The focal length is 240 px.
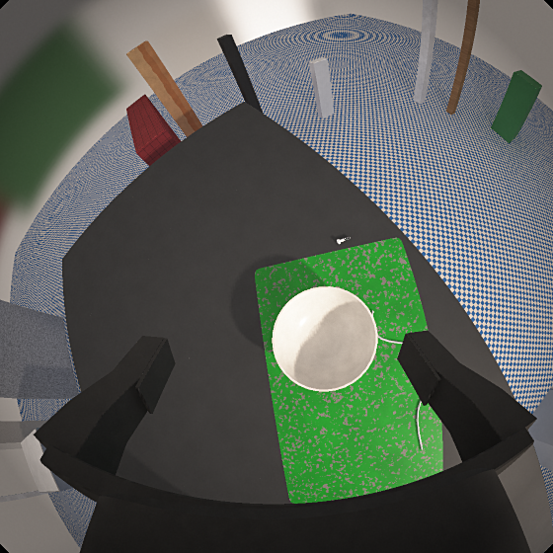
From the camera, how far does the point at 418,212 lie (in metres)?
1.215

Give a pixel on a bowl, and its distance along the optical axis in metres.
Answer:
(325, 339), 0.385 metres

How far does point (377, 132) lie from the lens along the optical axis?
1458 mm

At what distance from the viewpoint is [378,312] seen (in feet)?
1.243

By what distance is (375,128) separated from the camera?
1.474m

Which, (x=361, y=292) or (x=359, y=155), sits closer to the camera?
(x=361, y=292)

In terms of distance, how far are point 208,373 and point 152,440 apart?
238mm

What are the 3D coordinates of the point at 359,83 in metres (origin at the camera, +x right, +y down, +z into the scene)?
(0.813, -1.882, 1.700)

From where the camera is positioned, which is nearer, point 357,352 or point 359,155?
point 357,352

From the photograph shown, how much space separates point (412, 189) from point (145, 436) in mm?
1705

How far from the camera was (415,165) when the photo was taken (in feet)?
4.293

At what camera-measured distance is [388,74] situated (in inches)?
66.20

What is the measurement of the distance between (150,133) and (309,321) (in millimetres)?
985

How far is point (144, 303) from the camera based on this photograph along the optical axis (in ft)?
1.655

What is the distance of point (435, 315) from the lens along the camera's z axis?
1.148ft

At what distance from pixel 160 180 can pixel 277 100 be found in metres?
1.868

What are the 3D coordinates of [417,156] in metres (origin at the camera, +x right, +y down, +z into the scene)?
(0.982, -0.837, 1.324)

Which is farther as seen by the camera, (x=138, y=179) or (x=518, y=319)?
(x=518, y=319)
